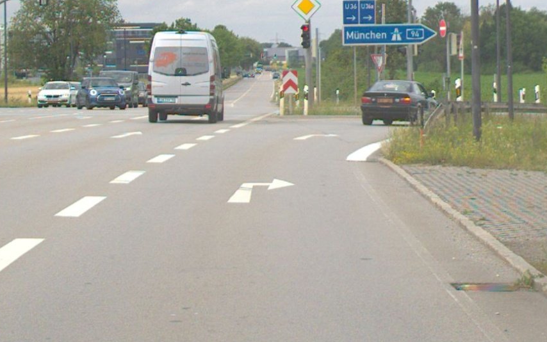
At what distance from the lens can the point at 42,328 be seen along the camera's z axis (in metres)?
13.3

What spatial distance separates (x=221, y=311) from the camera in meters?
14.3

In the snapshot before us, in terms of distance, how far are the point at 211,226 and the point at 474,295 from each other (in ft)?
22.2

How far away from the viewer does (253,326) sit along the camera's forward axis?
13450 mm

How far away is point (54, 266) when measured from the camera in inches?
686

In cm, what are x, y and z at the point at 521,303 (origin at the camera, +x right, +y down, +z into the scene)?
(169, 90, 1505)

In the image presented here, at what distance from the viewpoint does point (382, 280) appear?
648 inches

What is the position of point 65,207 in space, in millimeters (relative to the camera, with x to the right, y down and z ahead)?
(-2352, 406, 24789)

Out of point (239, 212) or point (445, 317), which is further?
point (239, 212)

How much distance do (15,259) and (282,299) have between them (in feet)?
12.0

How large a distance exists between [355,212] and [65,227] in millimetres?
3987

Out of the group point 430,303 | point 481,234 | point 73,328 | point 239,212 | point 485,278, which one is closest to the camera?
point 73,328

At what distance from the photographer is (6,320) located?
13633 mm

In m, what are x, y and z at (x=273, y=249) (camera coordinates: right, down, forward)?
(0.00, 0.68, 19.19)

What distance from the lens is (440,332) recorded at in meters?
13.3

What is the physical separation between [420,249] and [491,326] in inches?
222

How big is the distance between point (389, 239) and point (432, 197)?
6938 mm

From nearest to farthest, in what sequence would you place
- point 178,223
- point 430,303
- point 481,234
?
1. point 430,303
2. point 481,234
3. point 178,223

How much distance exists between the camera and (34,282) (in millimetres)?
16090

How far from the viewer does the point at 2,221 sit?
22.4 meters

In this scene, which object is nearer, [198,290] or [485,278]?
[198,290]

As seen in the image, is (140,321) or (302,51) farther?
(302,51)

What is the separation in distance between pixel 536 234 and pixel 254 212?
15.4 ft
